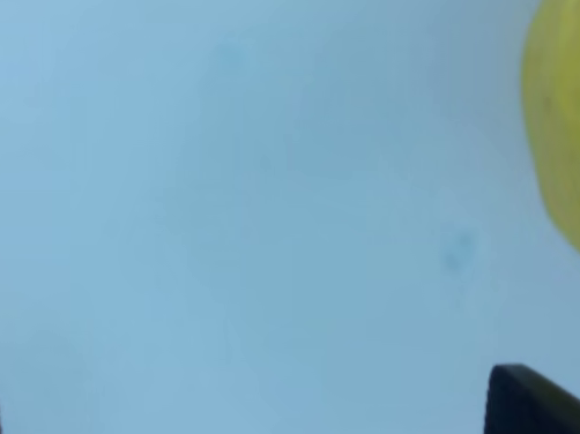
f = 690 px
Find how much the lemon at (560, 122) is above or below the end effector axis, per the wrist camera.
Up 0.025 metres
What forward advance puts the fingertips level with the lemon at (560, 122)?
0.101 metres
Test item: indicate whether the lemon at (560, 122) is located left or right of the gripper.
Right
